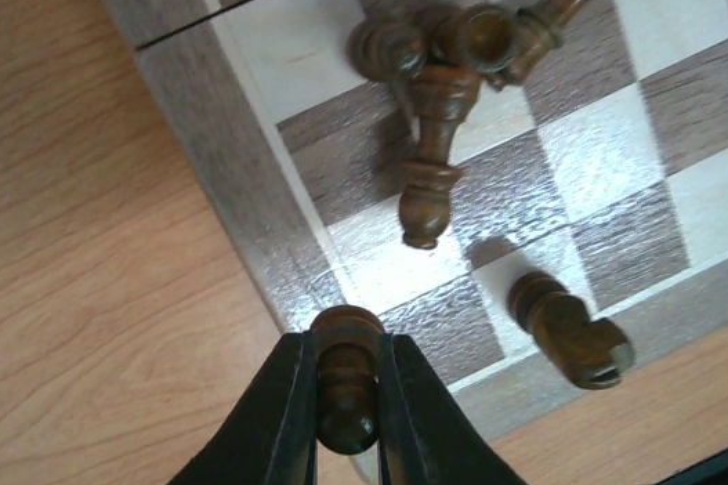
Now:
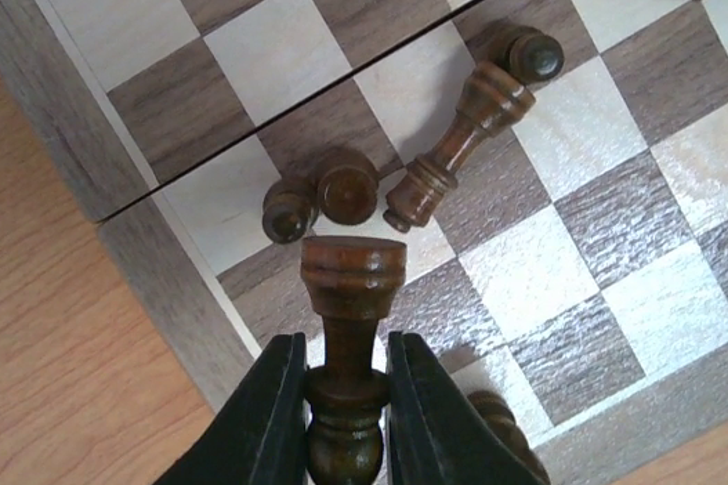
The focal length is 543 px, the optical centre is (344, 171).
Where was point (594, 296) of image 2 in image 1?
[659, 183]
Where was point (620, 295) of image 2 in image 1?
[683, 184]
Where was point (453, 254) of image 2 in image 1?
[533, 125]
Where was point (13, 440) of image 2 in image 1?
out of view
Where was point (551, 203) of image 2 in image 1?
[636, 82]
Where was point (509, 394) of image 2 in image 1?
[562, 276]
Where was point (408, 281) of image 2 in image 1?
[483, 149]
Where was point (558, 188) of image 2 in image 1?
[645, 66]
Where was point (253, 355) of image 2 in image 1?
[307, 218]
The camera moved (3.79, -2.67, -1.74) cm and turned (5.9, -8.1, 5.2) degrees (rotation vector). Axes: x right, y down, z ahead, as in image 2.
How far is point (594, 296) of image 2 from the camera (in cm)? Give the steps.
Match in image 1: (659, 183)
Lens distortion: small
With the camera's turn undone = (659, 183) rotated by (-5.9, 8.1, -5.2) degrees = (776, 208)
Shift in x = 776 − 594 = 182 px
Pixels from centre = 776 − 344 = 432 px
Depth = (focal length × move right − pixels from centre × move ahead) ÷ shift = (543 × 3.79 − 432 × (-1.74)) ÷ 182 = (2057.97 − (-751.68)) ÷ 182 = 2809.65 ÷ 182 = 15.4 cm
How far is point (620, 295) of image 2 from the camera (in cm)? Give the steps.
Match in image 1: (683, 184)
Lens distortion: small
With the camera's turn undone = (683, 184) rotated by (-5.9, 8.1, -5.2) degrees = (805, 207)
Shift in x = 805 − 620 = 185 px
Pixels from centre = 805 − 344 = 461 px
Depth = (focal length × move right − pixels from centre × move ahead) ÷ shift = (543 × 3.79 − 461 × (-1.74)) ÷ 185 = (2057.97 − (-802.14)) ÷ 185 = 2860.11 ÷ 185 = 15.5 cm
